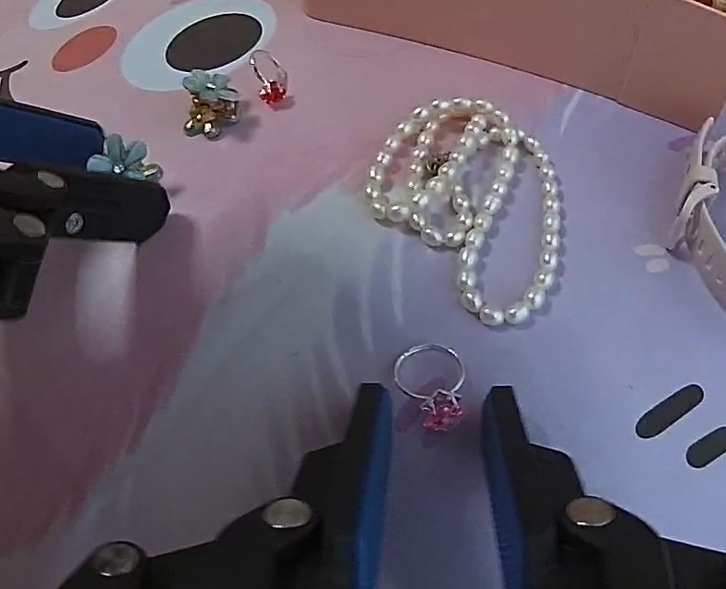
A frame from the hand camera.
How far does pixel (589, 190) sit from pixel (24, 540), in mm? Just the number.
192
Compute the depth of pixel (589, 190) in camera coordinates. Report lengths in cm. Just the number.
16.1
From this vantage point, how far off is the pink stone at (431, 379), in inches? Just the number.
5.4
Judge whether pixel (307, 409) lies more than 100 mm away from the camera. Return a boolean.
true
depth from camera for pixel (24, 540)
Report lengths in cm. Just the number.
12.2
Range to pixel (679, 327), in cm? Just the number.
13.6
